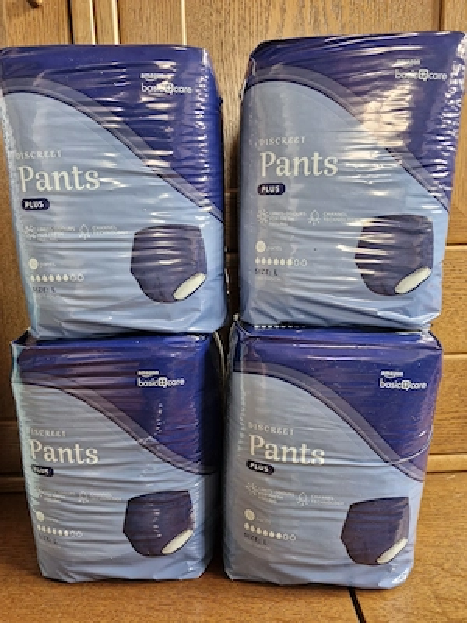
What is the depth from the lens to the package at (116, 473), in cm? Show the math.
Opposite edges: (116, 337), (116, 579)
Real size parallel to the image plane ≈ 27.9 cm
Size in pixels = 579 − 337 = 242 px
Focal length ≈ 410 px
Distance = focal length × real size / size in pixels = 410 × 27.9 / 242 = 47.3 cm
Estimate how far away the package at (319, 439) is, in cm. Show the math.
Opposite edges: (332, 327), (332, 584)
Real size parallel to the image plane ≈ 28.8 cm
Size in pixels = 584 − 327 = 257 px
Distance = focal length × real size / size in pixels = 410 × 28.8 / 257 = 45.9 cm
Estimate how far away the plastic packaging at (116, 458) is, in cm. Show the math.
Opposite edges: (116, 337), (116, 578)
Real size parallel to the image plane ≈ 27.9 cm
Size in pixels = 578 − 337 = 241 px
Distance = focal length × real size / size in pixels = 410 × 27.9 / 241 = 47.5 cm
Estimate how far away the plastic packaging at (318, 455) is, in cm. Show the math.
Opposite edges: (331, 328), (331, 584)
Real size parallel to the image plane ≈ 28.7 cm
Size in pixels = 584 − 328 = 256 px
Distance = focal length × real size / size in pixels = 410 × 28.7 / 256 = 46.0 cm
